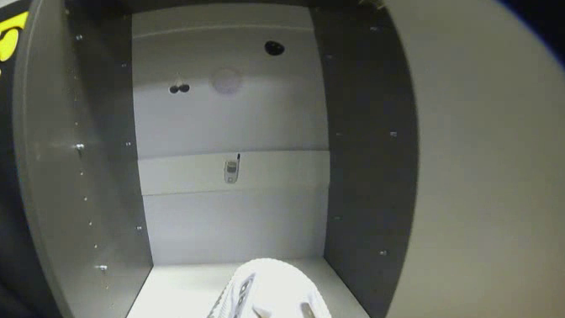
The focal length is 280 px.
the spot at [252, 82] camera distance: 18.6 inches
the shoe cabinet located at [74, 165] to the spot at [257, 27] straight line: 16.5 inches
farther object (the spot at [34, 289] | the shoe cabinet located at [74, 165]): the spot at [34, 289]
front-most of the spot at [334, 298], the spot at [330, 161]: the spot at [334, 298]
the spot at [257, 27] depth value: 18.6 inches
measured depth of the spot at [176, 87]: 17.5 inches
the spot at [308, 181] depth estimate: 19.3 inches
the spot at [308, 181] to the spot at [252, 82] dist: 8.7 inches
